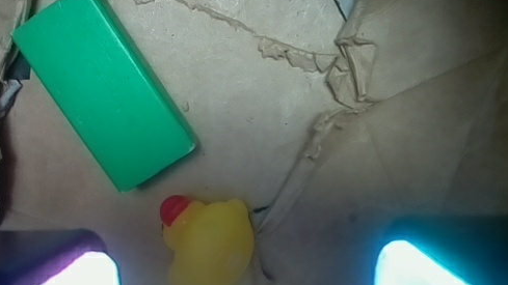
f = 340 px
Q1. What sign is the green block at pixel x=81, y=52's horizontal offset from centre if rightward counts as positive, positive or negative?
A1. Negative.

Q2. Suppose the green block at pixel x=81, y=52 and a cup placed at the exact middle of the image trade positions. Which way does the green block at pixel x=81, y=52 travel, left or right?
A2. Right.

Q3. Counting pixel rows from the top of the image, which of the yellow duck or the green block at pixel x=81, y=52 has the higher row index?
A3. The yellow duck.

